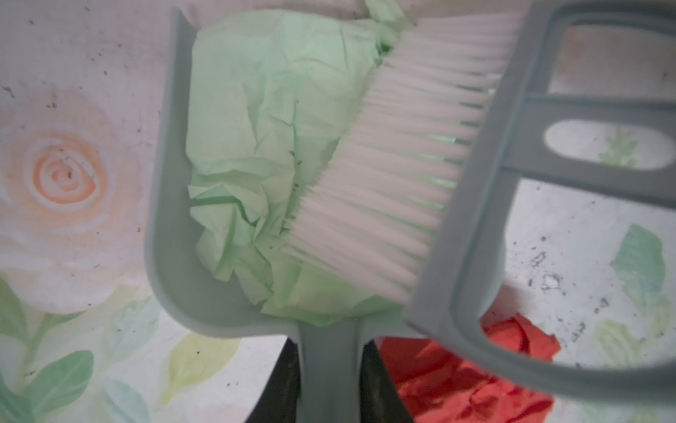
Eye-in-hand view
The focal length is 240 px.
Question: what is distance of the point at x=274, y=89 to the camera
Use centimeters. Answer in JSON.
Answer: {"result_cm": 9.2}

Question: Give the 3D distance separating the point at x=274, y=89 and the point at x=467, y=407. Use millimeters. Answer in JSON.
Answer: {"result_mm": 161}

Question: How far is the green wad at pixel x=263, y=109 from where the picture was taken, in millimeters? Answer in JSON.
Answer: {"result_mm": 93}

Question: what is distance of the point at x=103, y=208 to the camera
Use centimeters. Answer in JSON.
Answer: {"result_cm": 11.3}

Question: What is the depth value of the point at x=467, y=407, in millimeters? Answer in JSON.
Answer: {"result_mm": 114}

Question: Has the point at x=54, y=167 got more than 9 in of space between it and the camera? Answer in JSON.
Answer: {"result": false}

